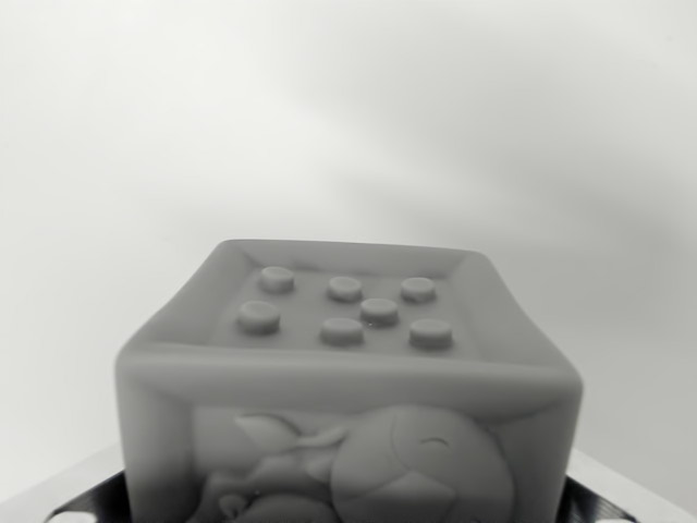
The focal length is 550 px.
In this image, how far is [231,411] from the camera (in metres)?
0.069

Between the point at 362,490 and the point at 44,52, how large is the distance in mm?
211

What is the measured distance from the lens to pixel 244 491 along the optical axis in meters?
0.073

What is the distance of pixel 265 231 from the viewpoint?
0.226 metres

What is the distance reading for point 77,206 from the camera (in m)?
0.224

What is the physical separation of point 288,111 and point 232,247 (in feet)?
0.399

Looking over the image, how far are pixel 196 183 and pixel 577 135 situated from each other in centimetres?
15.1

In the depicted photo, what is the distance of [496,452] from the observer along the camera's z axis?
71mm

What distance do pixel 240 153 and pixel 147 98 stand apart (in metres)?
0.040

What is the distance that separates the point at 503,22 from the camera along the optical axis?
0.668ft

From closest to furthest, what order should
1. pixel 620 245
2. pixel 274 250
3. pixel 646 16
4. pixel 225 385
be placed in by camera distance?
pixel 225 385 → pixel 274 250 → pixel 646 16 → pixel 620 245

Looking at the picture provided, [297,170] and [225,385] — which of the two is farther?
[297,170]

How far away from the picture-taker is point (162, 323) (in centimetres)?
7.5

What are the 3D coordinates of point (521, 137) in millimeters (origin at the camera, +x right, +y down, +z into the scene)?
(64, -49, 215)

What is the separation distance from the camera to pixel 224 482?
7.2 centimetres

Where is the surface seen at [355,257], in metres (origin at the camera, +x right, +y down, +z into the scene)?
(0.000, -0.001, 0.104)

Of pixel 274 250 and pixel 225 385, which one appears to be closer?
pixel 225 385

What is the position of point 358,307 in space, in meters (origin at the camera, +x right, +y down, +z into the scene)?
(0.000, 0.007, 0.087)

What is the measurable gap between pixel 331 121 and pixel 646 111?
0.120 metres

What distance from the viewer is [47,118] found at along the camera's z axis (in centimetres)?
21.5

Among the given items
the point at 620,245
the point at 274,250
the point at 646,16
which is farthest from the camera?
the point at 620,245

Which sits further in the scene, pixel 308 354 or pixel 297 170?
pixel 297 170

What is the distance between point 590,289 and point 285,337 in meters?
0.190
